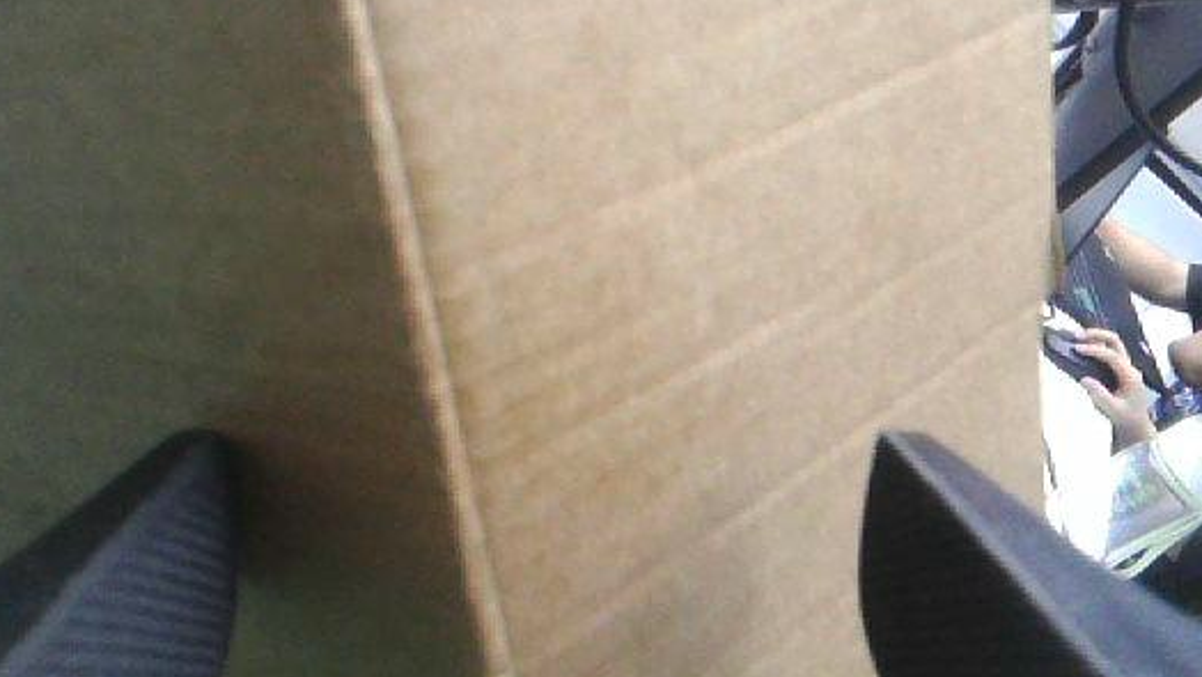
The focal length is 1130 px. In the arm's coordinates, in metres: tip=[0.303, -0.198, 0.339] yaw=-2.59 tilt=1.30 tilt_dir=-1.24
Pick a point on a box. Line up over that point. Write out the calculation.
Box: pixel (517, 125)
Where the gripper would land: (565, 514)
Error right in the picture ≈ -0.028 m
Error up in the picture ≈ 0.016 m
Picture right, in the arm's axes = (cos(yaw), sin(yaw)) = (cos(-2.59), sin(-2.59)) = (-0.852, -0.524)
Picture up, in the arm's axes = (-sin(yaw), cos(yaw)) = (0.524, -0.852)
Move = error right · picture right + error up · picture up = -0.028 · (-0.852, -0.524) + 0.016 · (0.524, -0.852) = (0.032, 0.001) m
Goal = tip + move = (0.303, -0.198) + (0.032, 0.001) = (0.335, -0.197) m
Distance to move = √(0.032² + 0.001²) = 0.032 m
Lined up already (within 0.02 m)? 0.032 ≥ 0.02, so no
